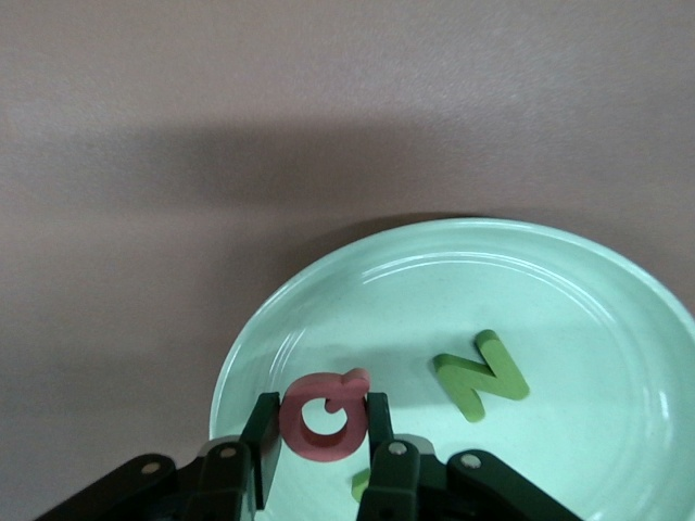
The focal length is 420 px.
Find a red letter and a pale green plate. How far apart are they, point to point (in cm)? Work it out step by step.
Red letter: pixel (308, 432), depth ≈ 15.2 cm
Pale green plate: pixel (608, 347), depth ≈ 16.8 cm
Offset in the image plane ≈ 12.2 cm
Depth offset = 16.8 - 15.2 = 1.6 cm
Distance = √(offset in the image plane² + depth offset²) = √(12.2² + 1.6²) = 12.3 cm
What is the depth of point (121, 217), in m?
0.17
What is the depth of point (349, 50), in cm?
14.6
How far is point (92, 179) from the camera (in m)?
0.17
